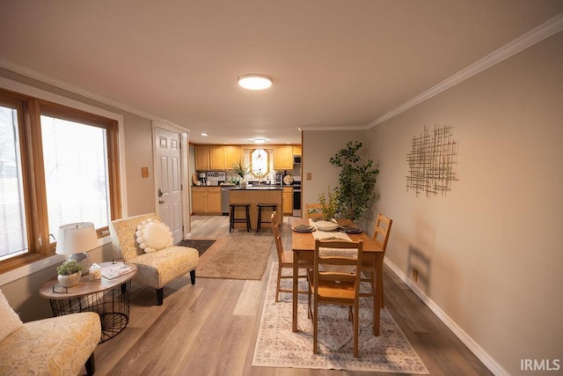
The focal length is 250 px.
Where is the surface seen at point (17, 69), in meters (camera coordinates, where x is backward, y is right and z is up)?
(-1.87, -2.01, 0.90)

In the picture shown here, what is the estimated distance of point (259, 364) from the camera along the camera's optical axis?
1.79 meters

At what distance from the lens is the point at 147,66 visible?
190cm

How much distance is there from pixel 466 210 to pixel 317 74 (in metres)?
1.66

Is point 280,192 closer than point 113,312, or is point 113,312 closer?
point 113,312

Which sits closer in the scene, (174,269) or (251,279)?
(174,269)

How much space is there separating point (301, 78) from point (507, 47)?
1.40 m

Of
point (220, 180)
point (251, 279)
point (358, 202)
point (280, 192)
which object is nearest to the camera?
point (251, 279)

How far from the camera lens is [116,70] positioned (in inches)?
77.6

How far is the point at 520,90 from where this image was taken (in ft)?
5.05

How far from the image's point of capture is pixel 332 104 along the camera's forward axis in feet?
10.0

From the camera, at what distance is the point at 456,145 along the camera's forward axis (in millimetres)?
2111

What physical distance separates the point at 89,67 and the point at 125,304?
7.40ft

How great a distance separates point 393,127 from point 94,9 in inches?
132

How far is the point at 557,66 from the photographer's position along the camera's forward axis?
4.38ft

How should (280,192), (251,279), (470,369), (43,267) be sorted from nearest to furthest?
(470,369) < (43,267) < (251,279) < (280,192)

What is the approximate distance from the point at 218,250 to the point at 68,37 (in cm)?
347

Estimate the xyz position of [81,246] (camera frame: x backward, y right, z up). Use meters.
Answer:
(-1.97, -1.60, -0.47)

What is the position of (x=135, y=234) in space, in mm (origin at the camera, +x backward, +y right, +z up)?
(-2787, -1660, -528)

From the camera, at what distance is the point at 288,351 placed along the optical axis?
1.91 meters

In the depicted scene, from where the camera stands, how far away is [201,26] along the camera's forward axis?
4.49 feet

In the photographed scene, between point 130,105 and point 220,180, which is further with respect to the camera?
point 220,180

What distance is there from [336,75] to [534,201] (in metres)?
1.59
